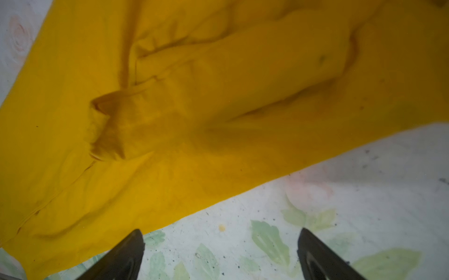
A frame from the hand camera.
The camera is 0.123 meters above the work surface.
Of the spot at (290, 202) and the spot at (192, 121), the spot at (290, 202) is lower.
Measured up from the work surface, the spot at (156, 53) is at 0.017 meters.
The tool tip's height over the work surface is 0.052 meters.
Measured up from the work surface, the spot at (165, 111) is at 0.027 meters.
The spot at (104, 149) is 0.046 meters above the work surface.
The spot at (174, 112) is 0.026 meters above the work surface.
